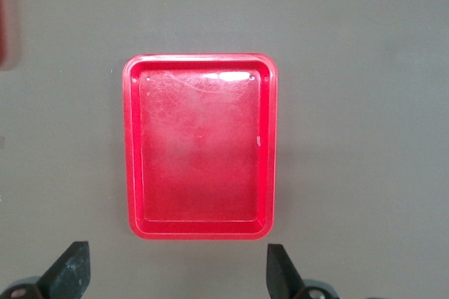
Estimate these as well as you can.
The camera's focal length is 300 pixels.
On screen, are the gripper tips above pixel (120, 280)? Yes.
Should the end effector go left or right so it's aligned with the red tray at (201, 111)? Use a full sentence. To grasp the red tray at (201, 111), the jaws have to slide right.
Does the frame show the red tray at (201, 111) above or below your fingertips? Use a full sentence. In the frame, the red tray at (201, 111) is above the fingertips.
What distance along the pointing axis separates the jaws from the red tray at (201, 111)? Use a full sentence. The remaining forward travel before the fingers are even with the red tray at (201, 111) is 40.0 cm.
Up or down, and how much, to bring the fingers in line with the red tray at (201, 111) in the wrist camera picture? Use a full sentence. The vertical component of the red tray at (201, 111)'s offset from the gripper axis, in the wrist image, is 6.7 cm up.
